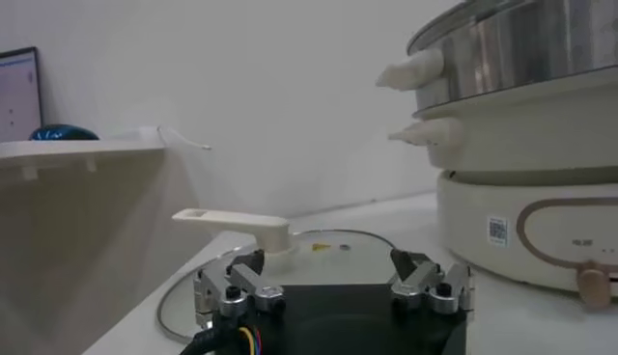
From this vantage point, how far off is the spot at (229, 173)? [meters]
0.708 meters.
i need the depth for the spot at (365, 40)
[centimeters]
64.0 centimeters.
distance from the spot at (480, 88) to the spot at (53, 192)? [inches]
35.8 inches.
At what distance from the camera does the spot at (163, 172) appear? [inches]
28.4 inches.
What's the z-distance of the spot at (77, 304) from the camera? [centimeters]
79.2 centimeters.
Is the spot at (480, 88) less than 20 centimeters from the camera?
No.
